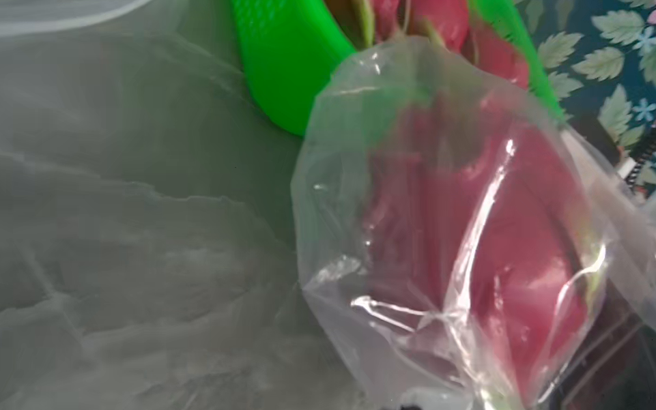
[request] Estimate the camera's range to the surface at (70,212). In m, please. Roughly is fine.
[reply] 0.21
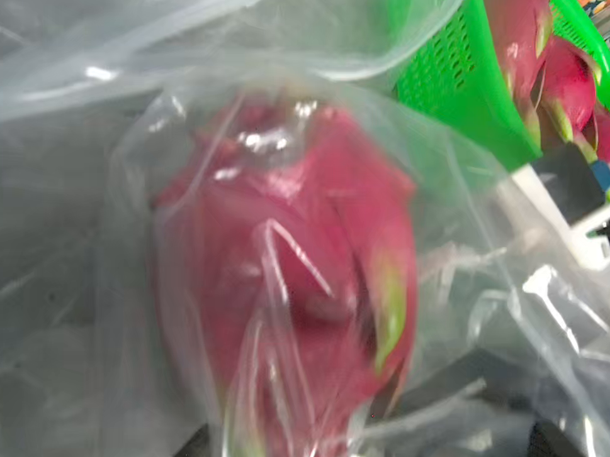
[request] Estimate the camera's range to the surface at (167,429). In m, please. Roughly is fine.
[reply] 0.17
